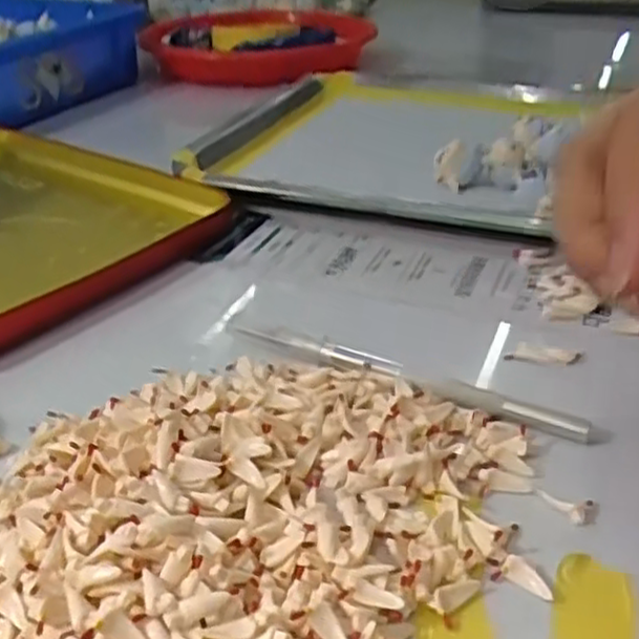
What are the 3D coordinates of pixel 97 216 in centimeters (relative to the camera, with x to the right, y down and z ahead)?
(-12.3, -5.7, 42.5)

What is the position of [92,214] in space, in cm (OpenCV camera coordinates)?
(-12.8, -5.9, 43.2)

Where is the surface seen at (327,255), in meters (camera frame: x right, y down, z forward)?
(0.004, -0.032, 0.386)

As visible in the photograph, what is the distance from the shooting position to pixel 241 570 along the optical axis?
0.672ft

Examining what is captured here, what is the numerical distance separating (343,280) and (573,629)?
20.3cm

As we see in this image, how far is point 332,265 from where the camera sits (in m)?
0.38

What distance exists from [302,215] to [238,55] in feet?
1.00

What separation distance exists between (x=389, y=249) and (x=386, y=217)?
0.02 metres

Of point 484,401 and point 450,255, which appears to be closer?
point 484,401

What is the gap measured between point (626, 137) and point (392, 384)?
0.401ft

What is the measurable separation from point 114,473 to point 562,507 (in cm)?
13.6

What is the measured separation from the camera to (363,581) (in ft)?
0.66

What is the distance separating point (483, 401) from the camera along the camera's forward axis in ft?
0.90

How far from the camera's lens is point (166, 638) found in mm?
183

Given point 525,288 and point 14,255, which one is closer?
point 525,288

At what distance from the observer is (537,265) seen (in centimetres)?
37.0

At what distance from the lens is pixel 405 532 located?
221 mm

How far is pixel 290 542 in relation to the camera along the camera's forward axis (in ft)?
0.69

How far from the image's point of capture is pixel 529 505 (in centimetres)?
23.6

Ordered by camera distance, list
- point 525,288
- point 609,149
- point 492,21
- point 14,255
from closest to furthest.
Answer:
point 609,149 → point 525,288 → point 14,255 → point 492,21

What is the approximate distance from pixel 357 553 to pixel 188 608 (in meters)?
0.05

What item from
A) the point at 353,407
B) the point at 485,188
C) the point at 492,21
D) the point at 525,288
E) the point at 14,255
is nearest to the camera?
the point at 353,407

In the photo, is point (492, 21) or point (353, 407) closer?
point (353, 407)
